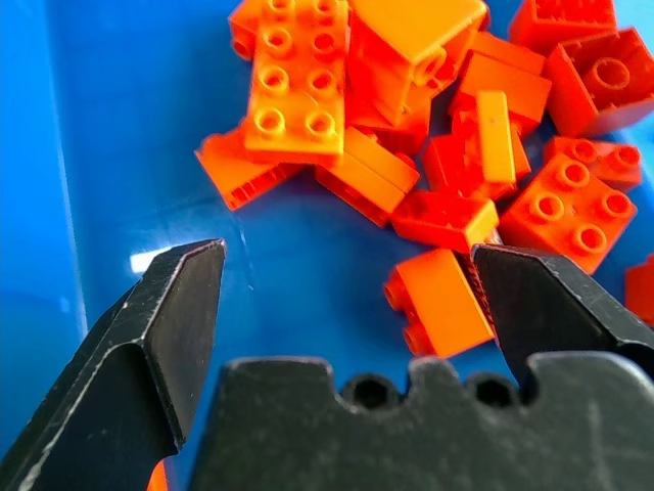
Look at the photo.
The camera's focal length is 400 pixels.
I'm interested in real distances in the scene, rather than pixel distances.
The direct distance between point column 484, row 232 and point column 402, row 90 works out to 0.051 meters.
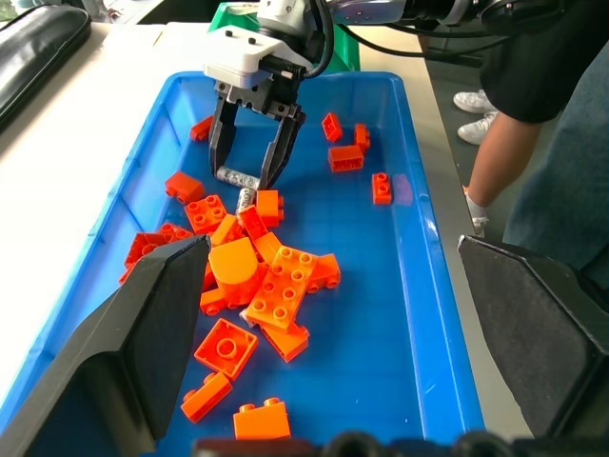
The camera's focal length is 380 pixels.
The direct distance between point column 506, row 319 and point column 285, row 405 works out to 0.176 meters.
